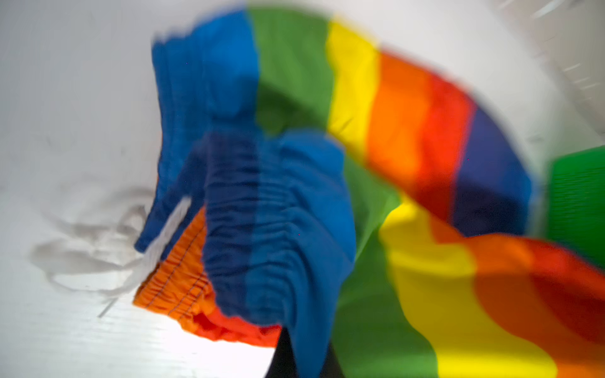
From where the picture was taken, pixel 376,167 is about 0.23 m away.
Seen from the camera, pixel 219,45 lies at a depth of 0.16 m.
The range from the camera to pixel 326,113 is 0.20 m.
